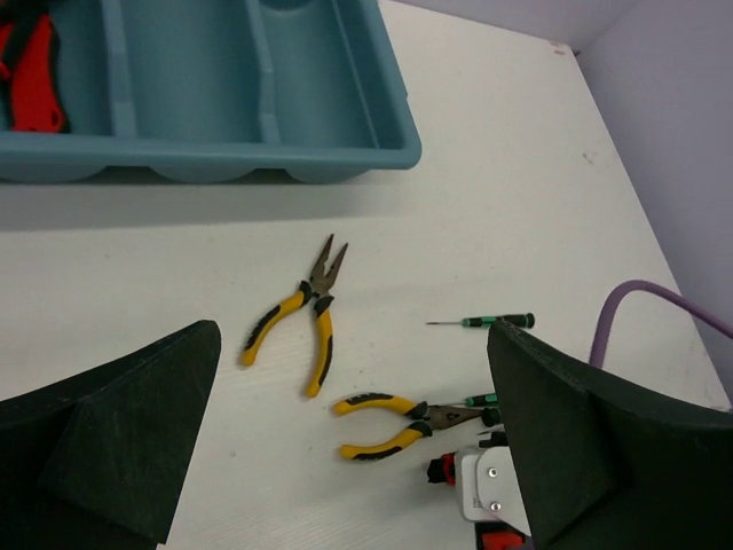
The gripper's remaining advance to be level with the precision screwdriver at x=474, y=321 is 20 centimetres.
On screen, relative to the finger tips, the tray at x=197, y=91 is higher.
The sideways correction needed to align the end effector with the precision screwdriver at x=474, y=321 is 12 centimetres right.
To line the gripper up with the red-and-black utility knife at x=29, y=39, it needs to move 27 centimetres left.
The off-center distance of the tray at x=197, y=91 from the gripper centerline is 16 centimetres left.
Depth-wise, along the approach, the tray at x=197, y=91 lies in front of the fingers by 34 centimetres.
